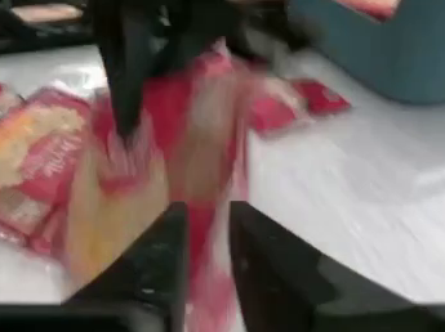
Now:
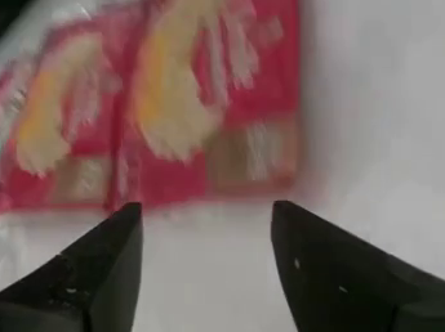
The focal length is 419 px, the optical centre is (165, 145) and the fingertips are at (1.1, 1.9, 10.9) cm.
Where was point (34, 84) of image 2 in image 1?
[13, 118]
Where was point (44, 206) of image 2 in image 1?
out of view
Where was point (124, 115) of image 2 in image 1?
[75, 185]
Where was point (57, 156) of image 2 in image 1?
[6, 181]
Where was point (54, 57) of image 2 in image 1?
[41, 110]
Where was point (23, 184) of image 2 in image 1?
out of view
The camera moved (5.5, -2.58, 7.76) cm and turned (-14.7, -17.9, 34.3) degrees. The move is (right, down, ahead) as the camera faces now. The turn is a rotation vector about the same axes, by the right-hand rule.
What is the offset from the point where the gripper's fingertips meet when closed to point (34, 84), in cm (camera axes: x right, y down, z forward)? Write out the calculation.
Same point in image 1: (13, 118)
Lens distortion: small
With the camera's turn undone = (13, 118) rotated by (14.7, 17.9, -34.3) degrees = (121, 68)
Parallax in x = 121 − 34 = 87 px
Pixels from centre = 121 − 165 = -44 px
Depth = (focal length × move right − pixels from centre × move ahead) / parallax = (419 × 5.5 − (-44) × 7.76) / 87 = (2304.5 − (-341.44)) / 87 = 2645.94 / 87 = 30.4 cm
Right of the camera = (x − centre x) × depth / focal length = (34 − 165) × 30.4 / 419 = -9.5 cm
Down from the camera = (y − centre y) × depth / focal length = (84 − 145) × 30.4 / 419 = -4.4 cm
Offset = (right, down, depth) − fingertips = (-9.5, -4.4, 30.4) − (1.1, 1.9, 10.9) = (-10.6, -6.3, 19.5) cm
Between the fingers? no
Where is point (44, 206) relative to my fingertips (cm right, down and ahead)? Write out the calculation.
Same point in image 1: out of view, so can't triangulate
Depth ≈ 24.2 cm
Right of the camera = (x − centre x) × depth / focal length = (44 − 165) × 24.2 / 419 = -7.0 cm
Down from the camera = (y − centre y) × depth / focal length = (206 − 145) × 24.2 / 419 = 3.5 cm
Offset = (right, down, depth) − fingertips = (-7.0, 3.5, 24.2) − (1.1, 1.9, 10.9) = (-8.1, 1.6, 13.3) cm
Between the fingers? no
